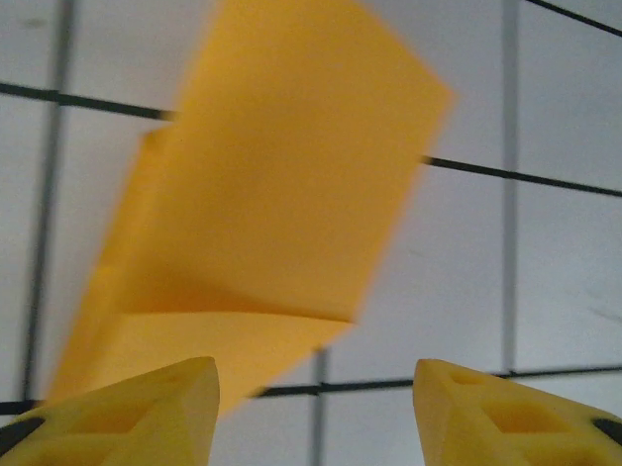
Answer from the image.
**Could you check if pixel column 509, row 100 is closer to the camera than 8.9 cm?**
No.

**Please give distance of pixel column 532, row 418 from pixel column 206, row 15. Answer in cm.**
Around 16.3 cm.

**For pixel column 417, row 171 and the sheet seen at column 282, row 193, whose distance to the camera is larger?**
Pixel column 417, row 171.

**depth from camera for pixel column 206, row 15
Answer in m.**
Around 0.150 m.

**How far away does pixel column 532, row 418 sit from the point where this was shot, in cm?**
Around 7.0 cm.

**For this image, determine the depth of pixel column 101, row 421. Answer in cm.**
Around 7.0 cm.

